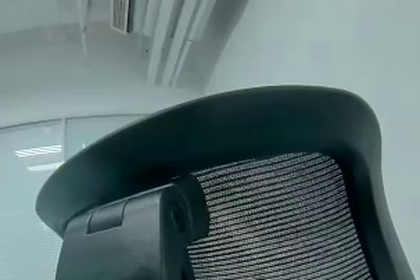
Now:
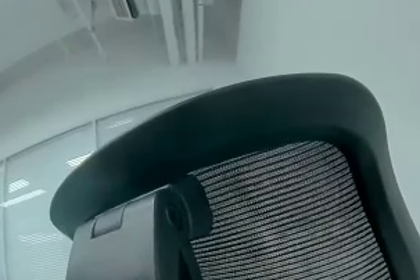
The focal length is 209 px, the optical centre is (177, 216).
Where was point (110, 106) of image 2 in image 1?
[83, 107]
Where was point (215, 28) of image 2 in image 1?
[192, 59]
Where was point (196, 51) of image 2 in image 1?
[171, 78]
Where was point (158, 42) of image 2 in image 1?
[138, 57]
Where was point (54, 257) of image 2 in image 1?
[7, 251]
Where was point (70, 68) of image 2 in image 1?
[46, 58]
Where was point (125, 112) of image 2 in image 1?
[97, 117]
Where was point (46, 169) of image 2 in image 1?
[3, 156]
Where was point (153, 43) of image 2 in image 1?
[134, 59]
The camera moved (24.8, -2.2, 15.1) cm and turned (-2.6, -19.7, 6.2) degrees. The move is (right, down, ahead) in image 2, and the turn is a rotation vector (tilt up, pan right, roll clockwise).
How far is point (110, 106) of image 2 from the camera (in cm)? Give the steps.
Same point in image 1: (83, 107)
Lens distortion: too large to triangulate
Estimated depth ≈ 167.2 cm
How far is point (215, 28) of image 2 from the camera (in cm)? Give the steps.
Same point in image 1: (192, 59)
Lens distortion: too large to triangulate
Estimated depth ≈ 161.2 cm
